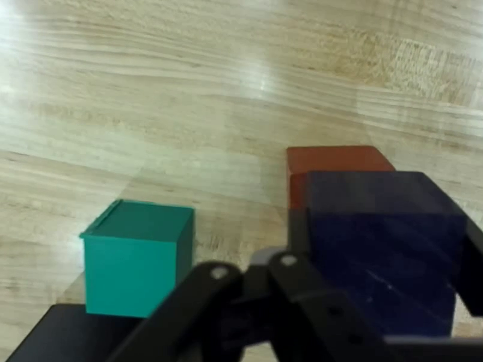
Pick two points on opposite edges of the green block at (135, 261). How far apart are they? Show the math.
True size ≈ 6.3 cm
Edge pixels: (132, 317), (139, 201)
Apparent size = √((139 − 132)² + (317 − 201)²) = 116 px
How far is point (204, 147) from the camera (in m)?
0.242
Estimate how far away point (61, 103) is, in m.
0.233
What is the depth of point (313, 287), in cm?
10.7
